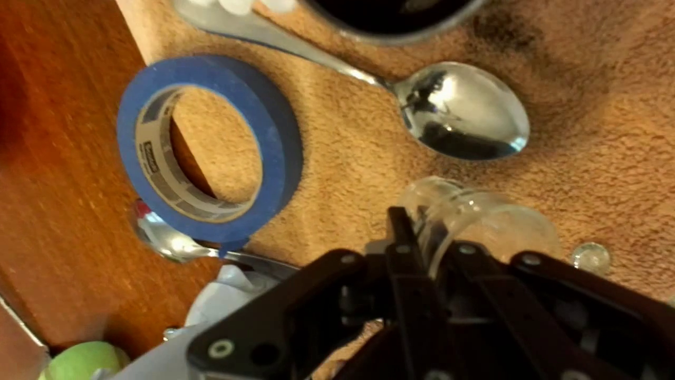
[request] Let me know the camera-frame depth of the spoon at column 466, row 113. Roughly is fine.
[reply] Approximately 18 cm.
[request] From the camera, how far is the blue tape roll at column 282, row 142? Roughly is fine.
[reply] About 20 cm from the camera.
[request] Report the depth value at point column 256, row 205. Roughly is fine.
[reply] Estimated at 22 cm.
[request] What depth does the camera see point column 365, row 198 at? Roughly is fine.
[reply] Somewhere near 23 cm.
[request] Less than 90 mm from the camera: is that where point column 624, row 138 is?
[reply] No.
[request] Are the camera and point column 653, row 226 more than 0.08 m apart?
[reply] Yes.
